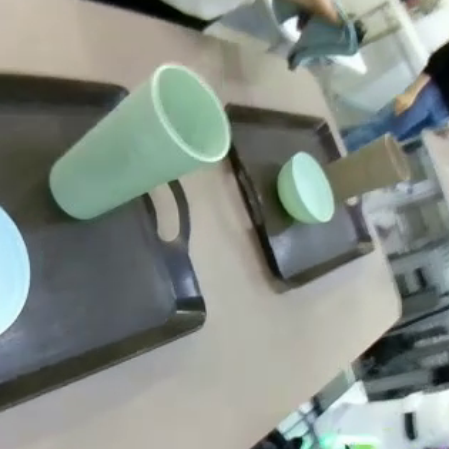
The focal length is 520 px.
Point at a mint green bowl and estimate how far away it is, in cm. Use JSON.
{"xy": [305, 191], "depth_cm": 78.7}
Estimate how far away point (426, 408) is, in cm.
89.1
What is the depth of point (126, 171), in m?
0.433
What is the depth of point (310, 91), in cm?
112.3
